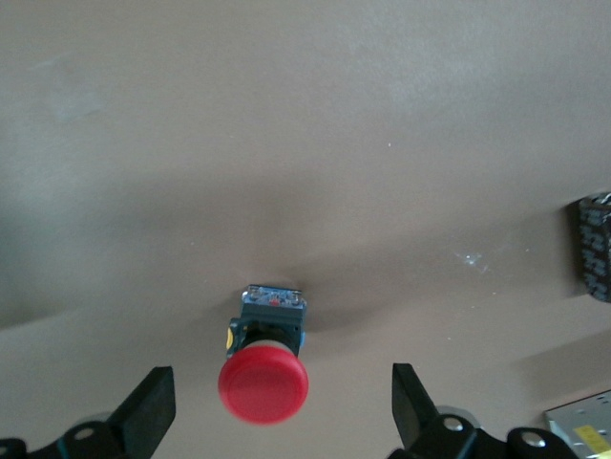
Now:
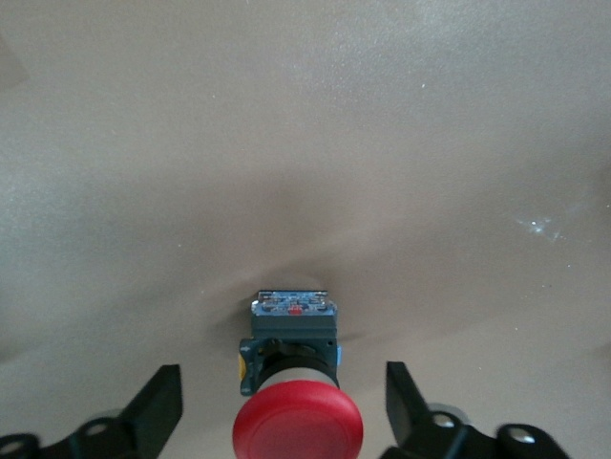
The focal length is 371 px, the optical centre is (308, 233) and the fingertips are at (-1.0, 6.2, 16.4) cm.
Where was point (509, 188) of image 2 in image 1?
[450, 228]
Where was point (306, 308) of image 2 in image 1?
[283, 301]
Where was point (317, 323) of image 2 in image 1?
[289, 313]
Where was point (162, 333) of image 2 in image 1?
[171, 309]
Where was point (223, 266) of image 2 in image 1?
[224, 262]
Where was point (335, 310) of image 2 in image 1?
[305, 305]
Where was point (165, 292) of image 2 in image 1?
[177, 277]
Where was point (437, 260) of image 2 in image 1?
[390, 277]
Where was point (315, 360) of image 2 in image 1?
[282, 337]
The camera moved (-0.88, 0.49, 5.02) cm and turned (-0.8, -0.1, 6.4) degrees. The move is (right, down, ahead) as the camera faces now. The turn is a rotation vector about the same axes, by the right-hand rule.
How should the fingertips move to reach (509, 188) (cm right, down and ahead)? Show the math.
Same point in image 1: (450, 228)
Lens distortion: small
With the camera's turn undone = (450, 228) rotated by (0.8, 0.1, -6.4) degrees = (449, 207)
Shift in x = 449 - 509 = -60 px
Pixels from centre = 449 - 308 = 141 px
Depth = (focal length * move right - pixels from centre * move ahead) / shift = (371 * (-0.88) - 141 * 5.02) / (-60) = (-326.48 - 707.82) / (-60) = -1034.3 / (-60) = 17.2 cm
Right of the camera = (x - centre x) * depth / focal length = (509 - 308) * 17.2 / 371 = 9.3 cm
Down from the camera = (y - centre y) * depth / focal length = (188 - 233) * 17.2 / 371 = -2.1 cm
From the fingertips = (right, down, depth) - fingertips = (9.3, -2.1, 17.2) - (-1.0, 6.2, 16.4) = (10.3, -8.3, 0.8) cm
Between the fingers? no
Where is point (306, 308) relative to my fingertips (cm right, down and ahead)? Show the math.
Same point in image 1: (283, 301)
Lens distortion: small
With the camera's turn undone = (283, 301) rotated by (0.8, 0.1, -6.4) degrees = (291, 298)
Shift in x = 291 - 306 = -15 px
Pixels from centre = 291 - 308 = -17 px
Depth = (focal length * move right - pixels from centre * move ahead) / shift = (371 * (-0.88) - (-17) * 5.02) / (-15) = (-326.48 - (-85.34)) / (-15) = -241.14 / (-15) = 16.1 cm
Right of the camera = (x - centre x) * depth / focal length = (306 - 308) * 16.1 / 371 = -0.1 cm
Down from the camera = (y - centre y) * depth / focal length = (308 - 233) * 16.1 / 371 = 3.3 cm
From the fingertips = (right, down, depth) - fingertips = (-0.1, 3.3, 16.1) - (-1.0, 6.2, 16.4) = (0.9, -2.9, -0.3) cm
Between the fingers? no
